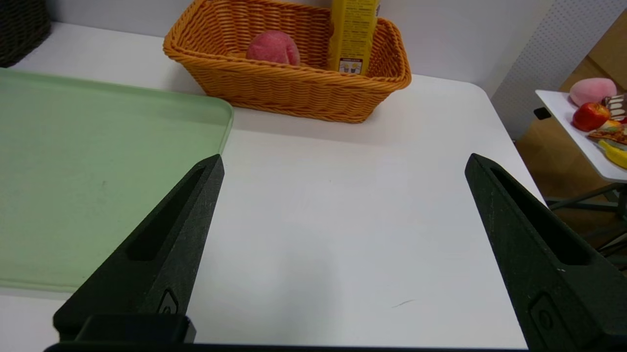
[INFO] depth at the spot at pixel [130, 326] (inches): 2.4
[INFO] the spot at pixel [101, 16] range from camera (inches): 20.4
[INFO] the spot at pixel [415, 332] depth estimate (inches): 10.6
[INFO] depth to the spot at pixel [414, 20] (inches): 19.8
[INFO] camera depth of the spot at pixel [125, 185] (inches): 12.9
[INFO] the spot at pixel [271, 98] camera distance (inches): 16.5
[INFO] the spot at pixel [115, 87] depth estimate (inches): 16.5
